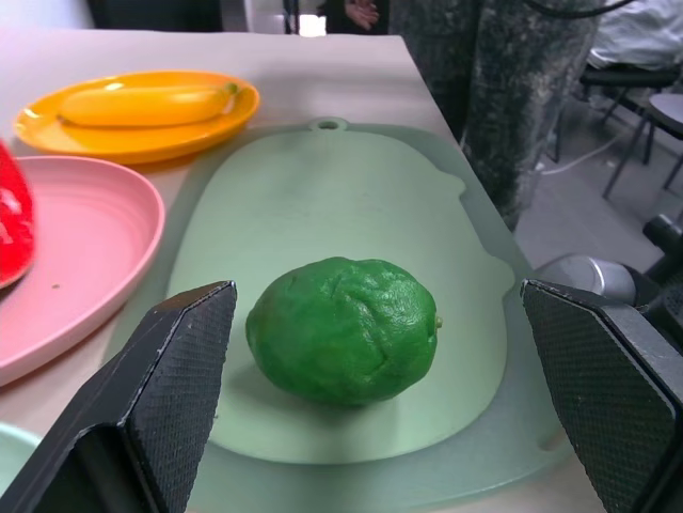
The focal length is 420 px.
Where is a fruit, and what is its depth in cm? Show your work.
Position in the image: (343, 329)
Edges: (255, 359), (436, 305)
Apparent size = √((436 − 255)² + (359 − 305)²) = 189 px
Physical size ≈ 6.6 cm
Distance from the camera = focal length × physical size / apparent size = 420 × 6.6 / 189 = 14.7 cm
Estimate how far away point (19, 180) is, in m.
0.228
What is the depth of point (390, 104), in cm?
42.6
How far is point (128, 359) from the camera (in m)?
0.067
